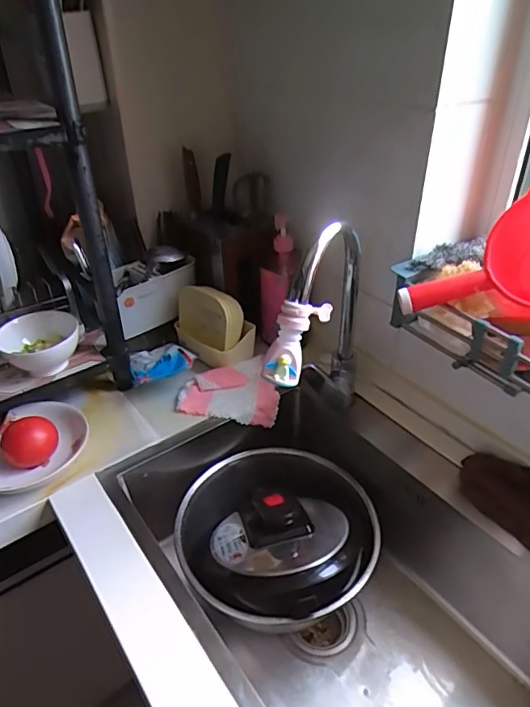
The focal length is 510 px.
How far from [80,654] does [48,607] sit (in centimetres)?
14.7

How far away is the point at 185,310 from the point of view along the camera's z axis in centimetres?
99.0

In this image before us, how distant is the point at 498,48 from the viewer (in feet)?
2.243

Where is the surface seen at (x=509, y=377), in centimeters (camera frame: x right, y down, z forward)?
(31.0, 3.0, 64.6)

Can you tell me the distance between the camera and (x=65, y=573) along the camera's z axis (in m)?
0.865

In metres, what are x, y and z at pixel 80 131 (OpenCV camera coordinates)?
(-0.232, -0.278, 0.638)

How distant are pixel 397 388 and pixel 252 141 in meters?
0.540

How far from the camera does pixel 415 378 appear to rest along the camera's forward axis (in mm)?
874

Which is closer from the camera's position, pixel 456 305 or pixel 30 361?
pixel 456 305

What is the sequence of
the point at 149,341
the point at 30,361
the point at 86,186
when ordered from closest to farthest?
the point at 86,186 < the point at 30,361 < the point at 149,341

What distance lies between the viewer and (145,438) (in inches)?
32.13

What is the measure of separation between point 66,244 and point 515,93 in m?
0.749

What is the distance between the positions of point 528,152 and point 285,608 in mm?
736

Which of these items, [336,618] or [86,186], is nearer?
[86,186]

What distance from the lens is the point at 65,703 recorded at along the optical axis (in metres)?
0.987

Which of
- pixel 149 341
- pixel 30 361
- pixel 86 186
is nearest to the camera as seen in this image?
pixel 86 186

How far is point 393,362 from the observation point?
2.924ft

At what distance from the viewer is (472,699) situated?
692 millimetres

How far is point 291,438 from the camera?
0.955 m

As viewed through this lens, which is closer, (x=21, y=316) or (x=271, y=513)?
(x=271, y=513)

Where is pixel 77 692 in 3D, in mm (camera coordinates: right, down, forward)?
(-367, 664, 997)

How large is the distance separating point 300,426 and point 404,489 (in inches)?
8.50

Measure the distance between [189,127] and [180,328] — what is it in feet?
1.207
